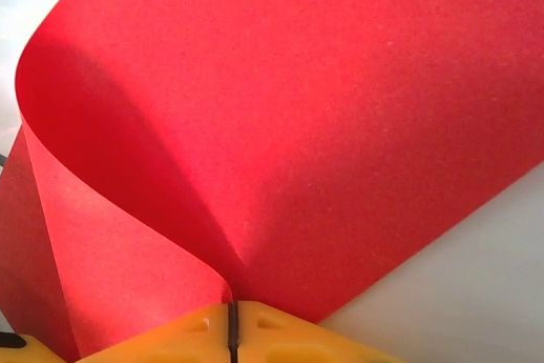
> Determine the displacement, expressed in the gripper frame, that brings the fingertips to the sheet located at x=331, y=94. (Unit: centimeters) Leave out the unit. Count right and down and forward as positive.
(+1.6, -5.2, +0.3)
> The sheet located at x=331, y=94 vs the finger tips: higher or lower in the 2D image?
higher
